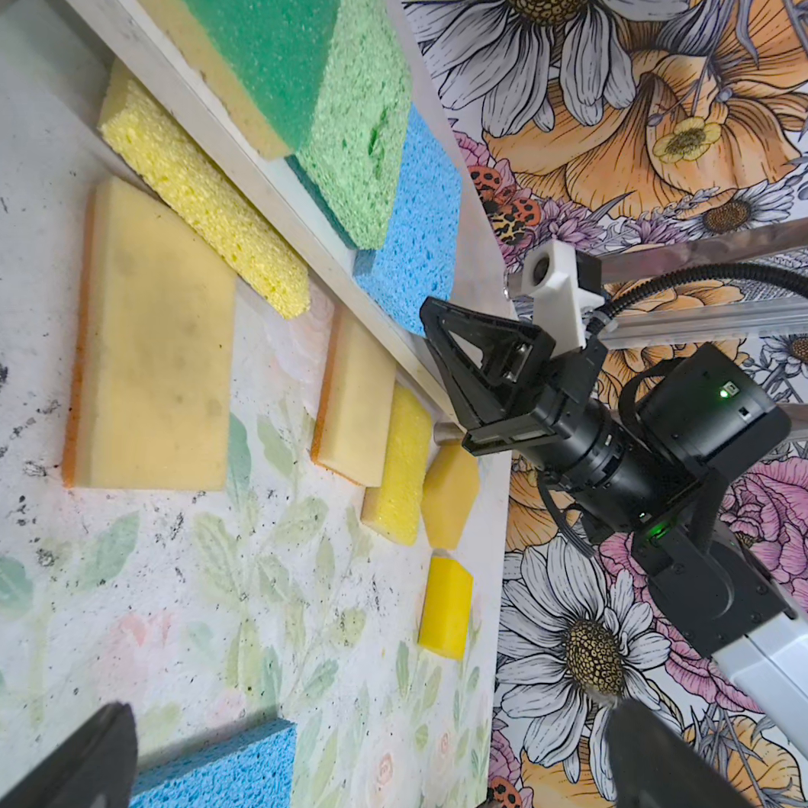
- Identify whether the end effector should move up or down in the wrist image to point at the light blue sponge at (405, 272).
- Move up in the image.
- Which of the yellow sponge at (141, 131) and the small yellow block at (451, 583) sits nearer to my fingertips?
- The yellow sponge is nearer.
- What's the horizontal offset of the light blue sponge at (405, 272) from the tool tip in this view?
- Around 22 millimeters to the right.
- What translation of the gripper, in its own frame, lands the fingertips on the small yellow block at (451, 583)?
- It's 83 millimeters to the right, 270 millimeters down and 348 millimeters forward in the gripper's frame.
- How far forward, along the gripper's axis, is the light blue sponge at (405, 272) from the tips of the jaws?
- About 249 millimeters along the axis.
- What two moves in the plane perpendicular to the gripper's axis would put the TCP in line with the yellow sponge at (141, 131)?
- The in-plane displacement from the gripper axis to the yellow sponge at (141, 131) amounts to 86 millimeters to the left and 98 millimeters up.
